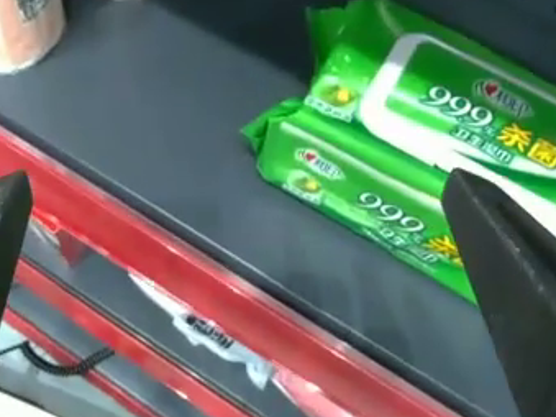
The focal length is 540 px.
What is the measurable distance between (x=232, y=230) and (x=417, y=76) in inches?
5.24

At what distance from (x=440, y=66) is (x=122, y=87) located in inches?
7.69

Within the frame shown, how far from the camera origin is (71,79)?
1.123ft

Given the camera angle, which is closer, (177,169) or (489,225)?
(489,225)

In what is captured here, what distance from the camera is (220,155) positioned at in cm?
34.4

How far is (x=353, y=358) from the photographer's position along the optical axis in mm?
310

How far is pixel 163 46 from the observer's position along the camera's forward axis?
0.367 metres

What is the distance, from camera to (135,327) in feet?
2.156

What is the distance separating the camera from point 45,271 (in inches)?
26.14

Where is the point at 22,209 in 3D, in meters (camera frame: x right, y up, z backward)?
(-0.059, 0.000, -0.116)

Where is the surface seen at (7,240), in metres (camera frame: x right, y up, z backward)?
(-0.058, -0.007, -0.107)

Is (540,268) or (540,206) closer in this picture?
(540,268)

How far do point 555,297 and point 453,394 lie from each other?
23.9 centimetres

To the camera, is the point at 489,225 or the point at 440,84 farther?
the point at 440,84

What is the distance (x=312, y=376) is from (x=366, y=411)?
0.036m

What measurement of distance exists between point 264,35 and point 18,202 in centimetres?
30.3

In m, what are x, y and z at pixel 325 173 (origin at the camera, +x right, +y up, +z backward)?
(0.024, 0.019, -0.295)

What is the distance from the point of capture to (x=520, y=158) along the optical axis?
0.281 m

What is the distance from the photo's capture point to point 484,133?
0.283 metres

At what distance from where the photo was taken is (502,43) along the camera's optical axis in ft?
1.384

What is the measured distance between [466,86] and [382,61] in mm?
44
